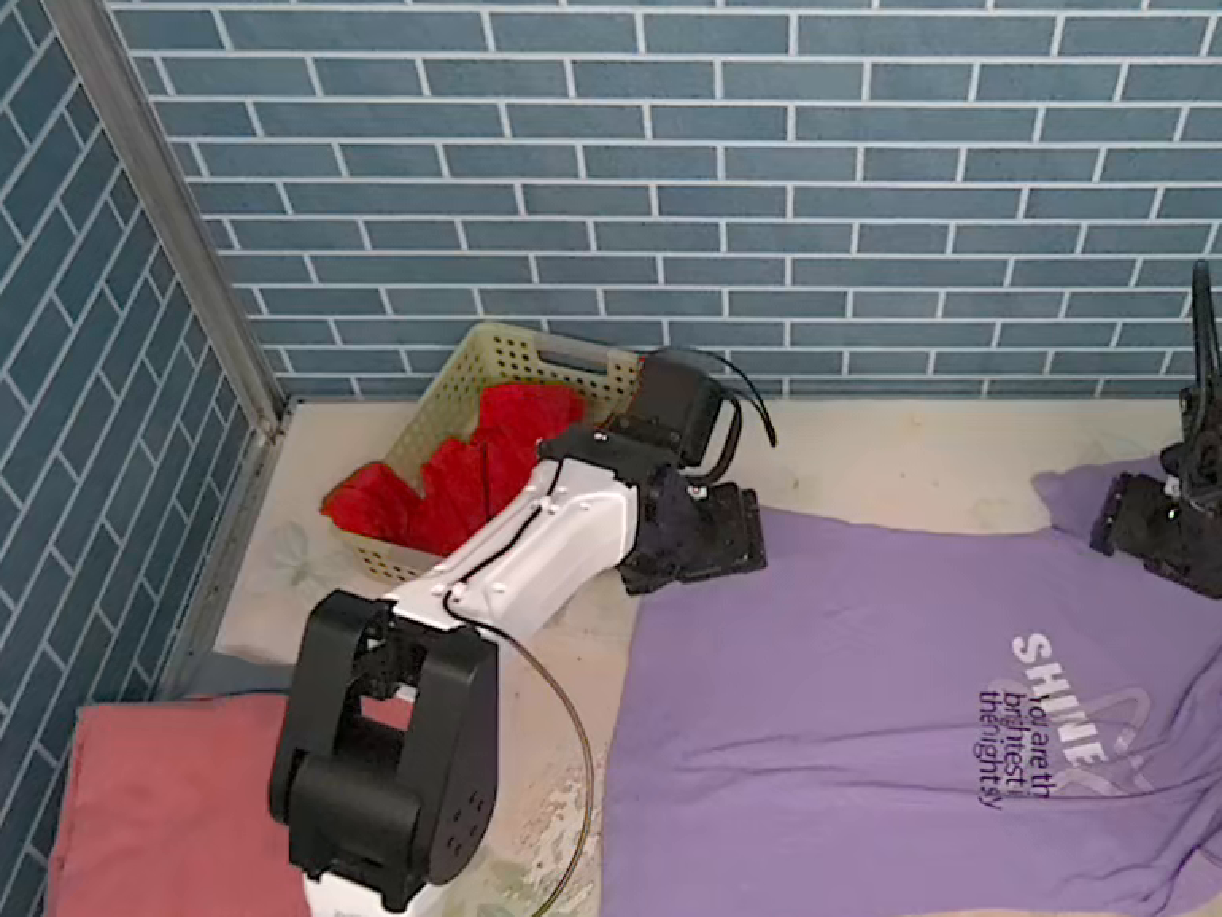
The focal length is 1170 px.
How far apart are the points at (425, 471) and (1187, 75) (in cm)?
78.4
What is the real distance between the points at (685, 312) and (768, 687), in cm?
41.2
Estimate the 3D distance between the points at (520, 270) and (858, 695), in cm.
52.8
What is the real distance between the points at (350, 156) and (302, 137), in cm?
4.4
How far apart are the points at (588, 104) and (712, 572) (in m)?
0.429
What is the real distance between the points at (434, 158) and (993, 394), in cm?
62.1
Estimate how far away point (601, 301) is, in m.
1.184
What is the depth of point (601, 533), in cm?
68.8
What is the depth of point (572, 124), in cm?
102.5
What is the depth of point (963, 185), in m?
1.080
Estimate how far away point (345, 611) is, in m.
0.561
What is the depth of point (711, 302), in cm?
118.2
